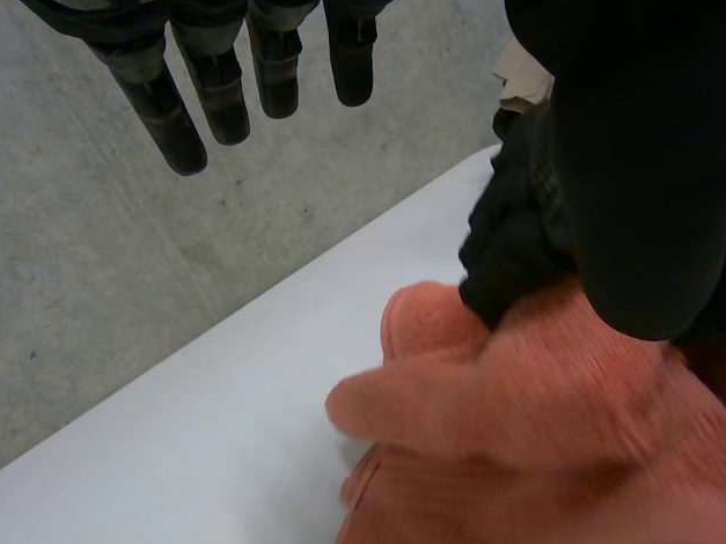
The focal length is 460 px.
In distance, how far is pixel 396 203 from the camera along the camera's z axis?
2.815 ft

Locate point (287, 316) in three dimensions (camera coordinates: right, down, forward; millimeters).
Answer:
(-96, 57, 584)

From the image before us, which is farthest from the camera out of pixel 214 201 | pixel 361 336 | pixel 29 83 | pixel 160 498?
pixel 214 201

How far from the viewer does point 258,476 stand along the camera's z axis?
33.1cm

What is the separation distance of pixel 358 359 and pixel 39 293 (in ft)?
1.414

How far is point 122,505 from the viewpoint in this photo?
1.214ft

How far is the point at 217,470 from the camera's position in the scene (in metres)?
0.357

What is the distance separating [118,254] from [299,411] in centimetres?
38.5

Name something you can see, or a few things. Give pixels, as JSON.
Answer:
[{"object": "towel", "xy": [539, 448]}]

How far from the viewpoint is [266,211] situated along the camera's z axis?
2.362 ft

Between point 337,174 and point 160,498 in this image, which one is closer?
point 160,498

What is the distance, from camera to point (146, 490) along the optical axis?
0.375 metres

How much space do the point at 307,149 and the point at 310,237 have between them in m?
0.144

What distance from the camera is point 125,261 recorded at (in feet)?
2.020

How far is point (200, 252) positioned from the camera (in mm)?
669

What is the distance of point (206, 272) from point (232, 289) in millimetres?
47

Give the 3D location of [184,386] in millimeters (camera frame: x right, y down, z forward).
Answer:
(-209, 134, 532)

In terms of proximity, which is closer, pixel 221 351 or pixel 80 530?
pixel 80 530
